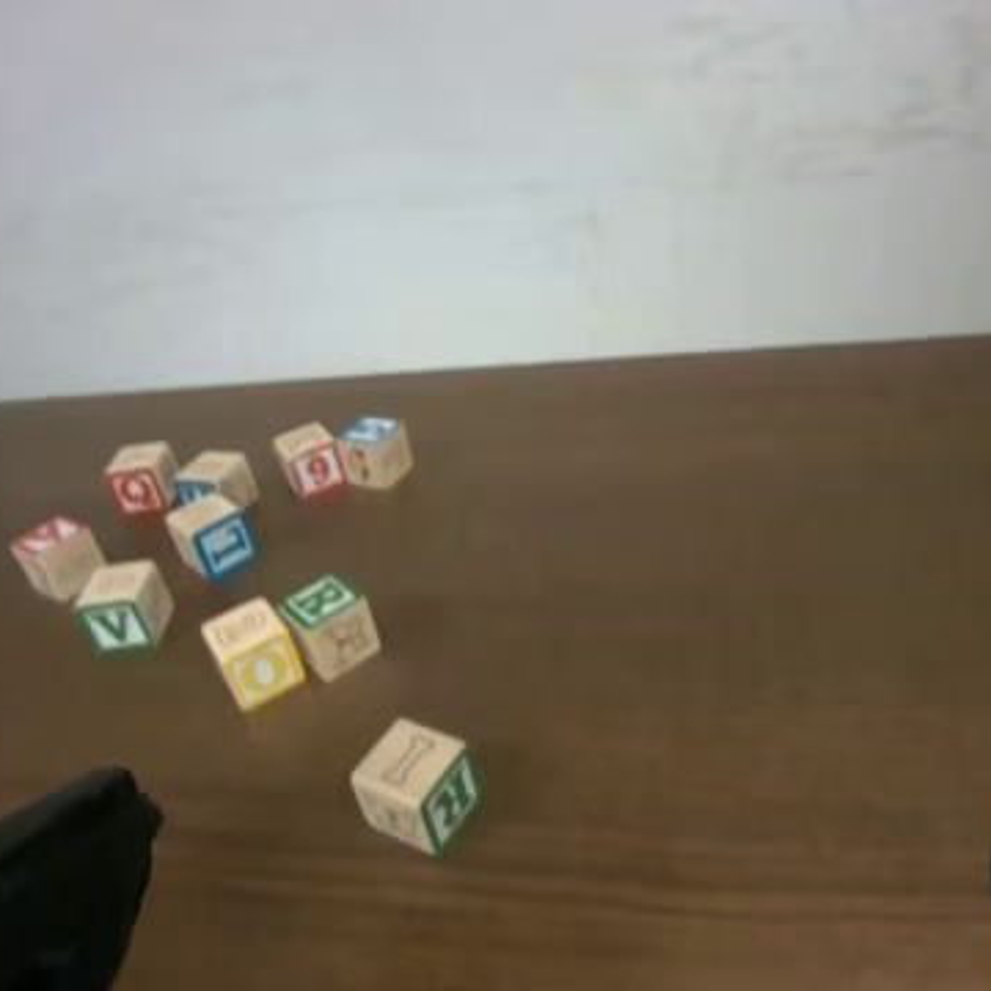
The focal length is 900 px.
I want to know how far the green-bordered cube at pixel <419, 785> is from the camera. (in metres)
0.299
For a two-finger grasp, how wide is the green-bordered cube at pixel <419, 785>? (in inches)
1.7
